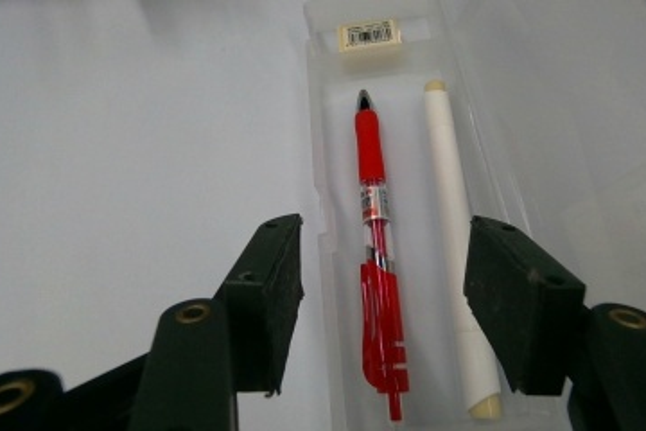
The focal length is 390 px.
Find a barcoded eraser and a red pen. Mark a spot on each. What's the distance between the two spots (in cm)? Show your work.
Barcoded eraser: at (366, 35), depth ~ 20.4 cm
Red pen: at (384, 360), depth ~ 14.3 cm
Offset in the image plane ~ 14.8 cm
Depth offset = 20.4 - 14.3 = 6.1 cm
Straight-line distance = sqrt(offset in the image plane**2 + depth offset**2) = sqrt(14.8**2 + 6.1**2) = 16.0 cm
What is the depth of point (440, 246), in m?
0.167
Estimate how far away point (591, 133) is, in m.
0.183
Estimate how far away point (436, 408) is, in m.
0.142
